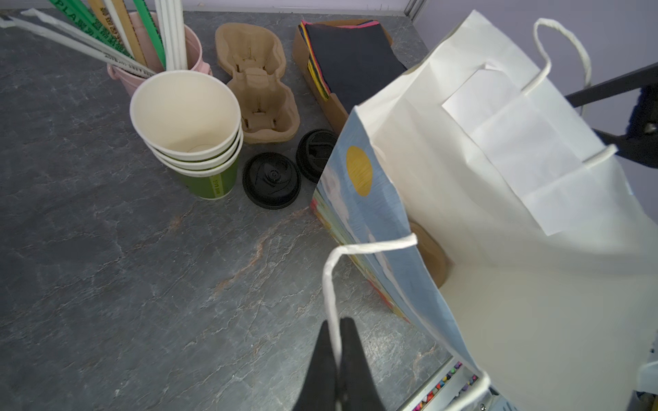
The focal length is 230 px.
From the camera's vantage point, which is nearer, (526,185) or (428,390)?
(526,185)

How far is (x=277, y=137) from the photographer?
34.4 cm

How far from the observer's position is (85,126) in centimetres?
31.1

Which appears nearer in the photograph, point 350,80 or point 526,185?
point 526,185

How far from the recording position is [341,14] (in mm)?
597

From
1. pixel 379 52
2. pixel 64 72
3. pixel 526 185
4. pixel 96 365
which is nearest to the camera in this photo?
pixel 526 185

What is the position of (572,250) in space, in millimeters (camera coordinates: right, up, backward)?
(191, -36, -185)

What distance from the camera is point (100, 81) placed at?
33.6 centimetres

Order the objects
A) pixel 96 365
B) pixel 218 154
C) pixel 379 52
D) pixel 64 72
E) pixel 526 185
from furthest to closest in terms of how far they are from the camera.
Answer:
1. pixel 379 52
2. pixel 64 72
3. pixel 96 365
4. pixel 218 154
5. pixel 526 185

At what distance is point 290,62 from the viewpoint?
46.5 centimetres

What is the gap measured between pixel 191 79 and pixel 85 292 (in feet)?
0.822

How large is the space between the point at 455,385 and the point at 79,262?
0.537 metres

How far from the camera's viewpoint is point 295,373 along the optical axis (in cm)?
29.8

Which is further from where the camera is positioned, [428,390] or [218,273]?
[428,390]

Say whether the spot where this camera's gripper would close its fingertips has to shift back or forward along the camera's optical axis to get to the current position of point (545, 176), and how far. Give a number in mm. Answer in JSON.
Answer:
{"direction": "forward", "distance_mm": 74}

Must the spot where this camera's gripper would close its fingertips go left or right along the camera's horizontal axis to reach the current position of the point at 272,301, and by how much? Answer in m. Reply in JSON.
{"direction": "left", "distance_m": 0.082}

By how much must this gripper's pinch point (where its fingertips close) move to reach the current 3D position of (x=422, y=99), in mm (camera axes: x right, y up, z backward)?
(66, 121, -76)

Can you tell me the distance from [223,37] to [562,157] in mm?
451

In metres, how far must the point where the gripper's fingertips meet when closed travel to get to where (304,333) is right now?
0.254

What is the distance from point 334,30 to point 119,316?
53.0cm

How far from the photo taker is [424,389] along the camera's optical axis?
34.7cm

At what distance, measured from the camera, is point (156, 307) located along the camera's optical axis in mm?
274

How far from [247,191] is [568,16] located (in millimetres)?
699

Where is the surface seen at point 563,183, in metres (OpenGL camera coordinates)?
(0.164, 0.013, -0.165)

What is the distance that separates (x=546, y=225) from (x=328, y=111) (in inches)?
14.01

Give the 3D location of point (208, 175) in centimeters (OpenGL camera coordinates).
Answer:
(-13.3, 2.7, -24.6)

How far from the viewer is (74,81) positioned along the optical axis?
0.324 metres
